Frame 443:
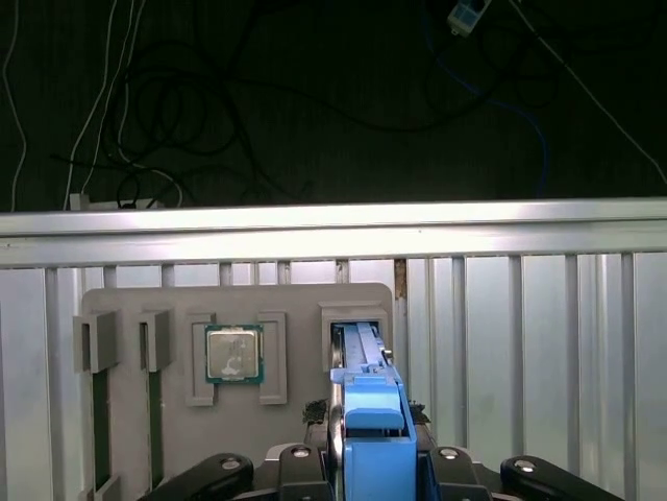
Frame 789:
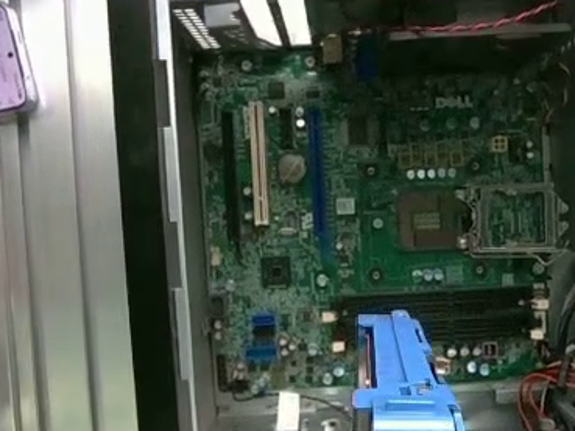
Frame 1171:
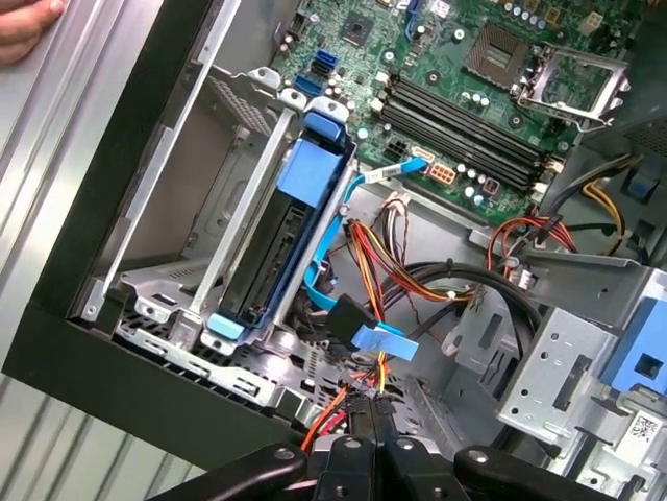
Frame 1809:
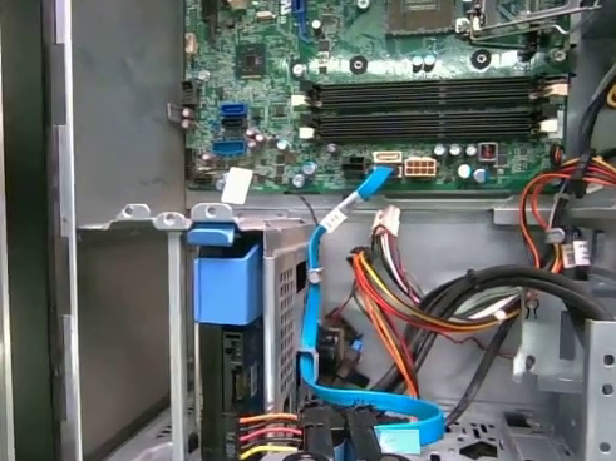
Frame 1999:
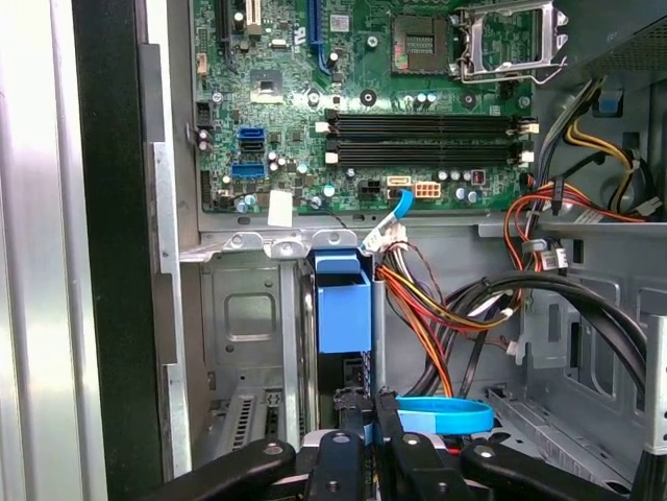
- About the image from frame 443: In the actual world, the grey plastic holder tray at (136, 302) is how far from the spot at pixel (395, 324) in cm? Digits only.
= 17.3
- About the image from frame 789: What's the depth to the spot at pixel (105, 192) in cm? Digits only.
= 47.5
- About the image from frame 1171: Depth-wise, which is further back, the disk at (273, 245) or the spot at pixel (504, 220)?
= spot at pixel (504, 220)
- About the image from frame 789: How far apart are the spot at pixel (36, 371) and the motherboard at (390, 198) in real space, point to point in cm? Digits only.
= 29.6
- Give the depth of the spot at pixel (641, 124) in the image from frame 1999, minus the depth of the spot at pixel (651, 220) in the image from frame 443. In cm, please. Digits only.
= 5.0
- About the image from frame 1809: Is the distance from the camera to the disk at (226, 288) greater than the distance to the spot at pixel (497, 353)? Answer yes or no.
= No.
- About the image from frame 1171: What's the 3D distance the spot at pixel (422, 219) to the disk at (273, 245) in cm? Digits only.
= 18.0
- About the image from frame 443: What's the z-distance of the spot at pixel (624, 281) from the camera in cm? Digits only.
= 28.7
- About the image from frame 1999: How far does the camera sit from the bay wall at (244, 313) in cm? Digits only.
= 31.7
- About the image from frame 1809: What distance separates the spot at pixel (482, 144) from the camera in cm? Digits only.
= 30.7
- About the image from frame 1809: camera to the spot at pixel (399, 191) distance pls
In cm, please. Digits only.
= 32.5
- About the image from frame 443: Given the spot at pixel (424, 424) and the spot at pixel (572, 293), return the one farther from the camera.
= spot at pixel (572, 293)
